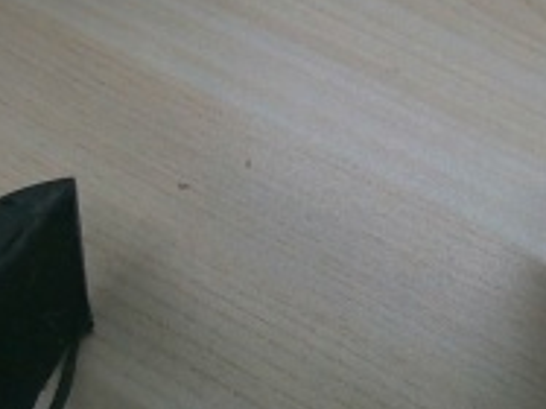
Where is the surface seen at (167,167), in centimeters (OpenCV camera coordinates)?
(-1.9, -0.7, 11.5)

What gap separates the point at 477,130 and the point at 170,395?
7.1 cm

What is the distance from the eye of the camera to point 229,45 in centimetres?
12.7

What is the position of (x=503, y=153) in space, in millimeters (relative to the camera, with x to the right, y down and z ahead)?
(42, -9, 115)

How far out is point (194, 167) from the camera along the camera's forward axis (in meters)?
0.115

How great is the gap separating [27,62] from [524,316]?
103mm

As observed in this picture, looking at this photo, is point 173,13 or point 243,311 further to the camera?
point 173,13

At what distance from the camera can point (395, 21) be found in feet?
0.425

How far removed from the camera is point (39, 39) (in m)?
0.129

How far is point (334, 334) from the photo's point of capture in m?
0.101

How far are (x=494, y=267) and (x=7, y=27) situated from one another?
106 millimetres

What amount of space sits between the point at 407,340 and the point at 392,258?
14mm

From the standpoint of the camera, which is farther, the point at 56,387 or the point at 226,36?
the point at 226,36

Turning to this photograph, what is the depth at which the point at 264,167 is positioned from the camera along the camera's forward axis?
0.376 feet

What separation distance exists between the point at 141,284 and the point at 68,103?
0.132ft

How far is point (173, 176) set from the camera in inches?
4.49

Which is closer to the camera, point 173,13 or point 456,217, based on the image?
point 456,217

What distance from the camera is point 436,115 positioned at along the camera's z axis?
11.9 centimetres

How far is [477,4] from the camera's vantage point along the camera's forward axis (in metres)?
0.131

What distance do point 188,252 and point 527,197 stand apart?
60 millimetres

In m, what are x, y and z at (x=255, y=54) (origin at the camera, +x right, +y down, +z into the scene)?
(-0.003, -0.030, 0.126)
